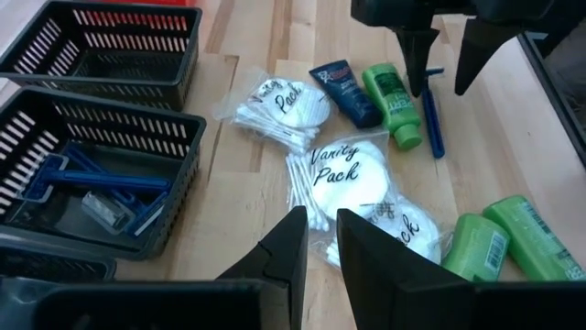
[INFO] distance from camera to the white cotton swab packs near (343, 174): 9.2 in.
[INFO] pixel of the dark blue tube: (347, 92)
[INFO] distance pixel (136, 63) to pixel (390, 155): 11.4 in.
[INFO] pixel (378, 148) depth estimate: 9.8 in.
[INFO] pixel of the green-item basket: Can't see any green-item basket.
